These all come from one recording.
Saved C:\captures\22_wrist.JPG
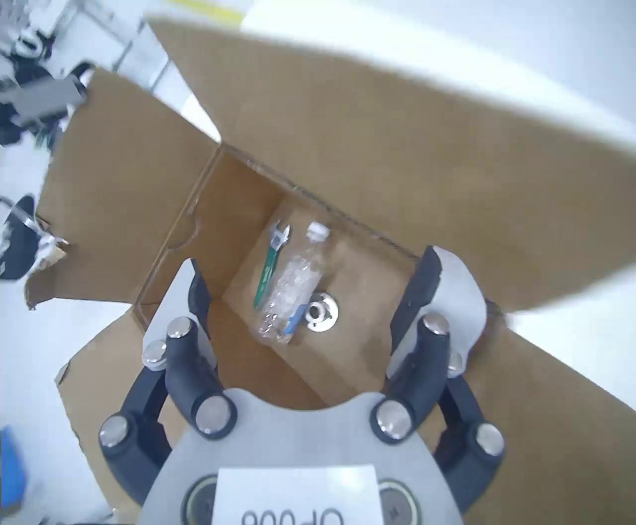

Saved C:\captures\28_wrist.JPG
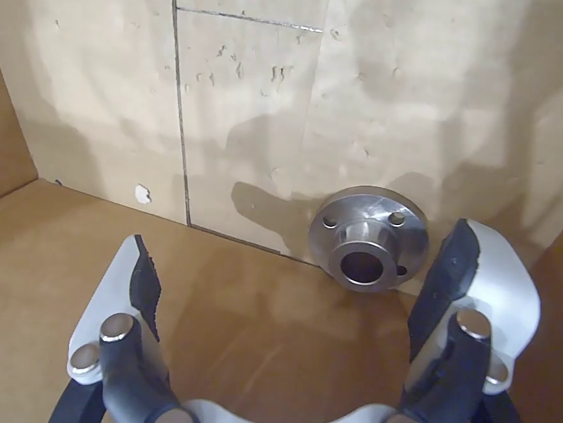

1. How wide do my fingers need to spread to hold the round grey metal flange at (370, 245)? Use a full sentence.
The width across the round grey metal flange at (370, 245) works out to 6.1 cm.
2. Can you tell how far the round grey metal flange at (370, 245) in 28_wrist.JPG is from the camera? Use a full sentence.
The distance between the lens and the round grey metal flange at (370, 245) in 28_wrist.JPG is 14.6 cm.
